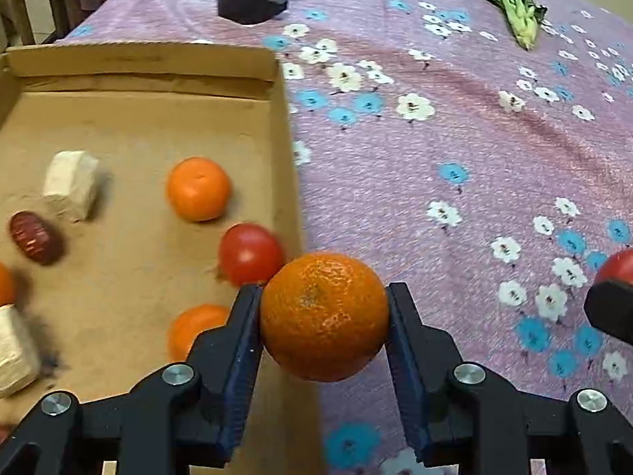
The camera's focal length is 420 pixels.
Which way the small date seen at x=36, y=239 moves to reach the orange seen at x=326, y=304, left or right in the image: right.
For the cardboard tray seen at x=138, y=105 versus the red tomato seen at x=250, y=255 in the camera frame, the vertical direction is up.
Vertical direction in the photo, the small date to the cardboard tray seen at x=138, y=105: up.
